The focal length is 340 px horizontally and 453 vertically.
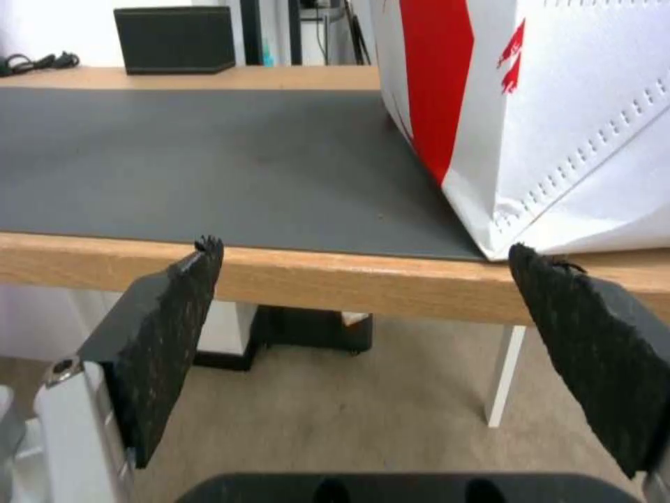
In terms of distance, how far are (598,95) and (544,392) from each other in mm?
1207

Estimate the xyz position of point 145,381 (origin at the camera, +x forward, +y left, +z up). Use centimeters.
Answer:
(8.0, 4.5, -2.3)

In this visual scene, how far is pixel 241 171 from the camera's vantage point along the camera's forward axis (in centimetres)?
31.9

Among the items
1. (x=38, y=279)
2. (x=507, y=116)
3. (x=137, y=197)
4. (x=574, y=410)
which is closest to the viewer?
(x=507, y=116)

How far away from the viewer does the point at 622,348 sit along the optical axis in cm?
7.9

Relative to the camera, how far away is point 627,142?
18.5 cm

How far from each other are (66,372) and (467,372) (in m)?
1.28

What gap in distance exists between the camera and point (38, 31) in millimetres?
847

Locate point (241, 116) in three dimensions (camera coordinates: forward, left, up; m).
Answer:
(0.461, 0.129, 0.138)

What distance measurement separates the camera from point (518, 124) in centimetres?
18.3

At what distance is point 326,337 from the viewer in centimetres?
126.2

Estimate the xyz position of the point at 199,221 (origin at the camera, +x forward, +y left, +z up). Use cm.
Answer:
(25.2, 10.2, 1.7)

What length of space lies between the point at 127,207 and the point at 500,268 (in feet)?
0.91

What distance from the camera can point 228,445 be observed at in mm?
1010

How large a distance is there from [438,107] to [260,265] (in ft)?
0.45

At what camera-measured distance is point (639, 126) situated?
18.2 centimetres

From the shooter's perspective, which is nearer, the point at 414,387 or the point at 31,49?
the point at 31,49

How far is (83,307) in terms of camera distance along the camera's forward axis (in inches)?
47.22

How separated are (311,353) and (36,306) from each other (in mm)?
1005

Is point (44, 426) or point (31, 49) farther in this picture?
point (31, 49)

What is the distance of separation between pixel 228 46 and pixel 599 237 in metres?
0.78

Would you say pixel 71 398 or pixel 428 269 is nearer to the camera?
pixel 71 398

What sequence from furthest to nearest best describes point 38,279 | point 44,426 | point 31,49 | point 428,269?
point 31,49, point 38,279, point 428,269, point 44,426
